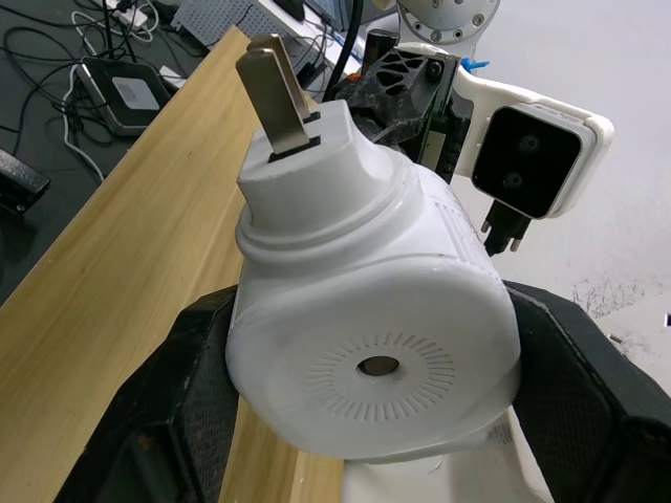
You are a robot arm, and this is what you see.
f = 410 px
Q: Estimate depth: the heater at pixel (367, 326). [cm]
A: 7 cm
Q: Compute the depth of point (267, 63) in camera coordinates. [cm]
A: 6 cm
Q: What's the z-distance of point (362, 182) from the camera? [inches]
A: 3 in
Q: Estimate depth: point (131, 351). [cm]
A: 27 cm
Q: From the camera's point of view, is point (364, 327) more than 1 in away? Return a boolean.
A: true
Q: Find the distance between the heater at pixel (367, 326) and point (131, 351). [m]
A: 0.25 m
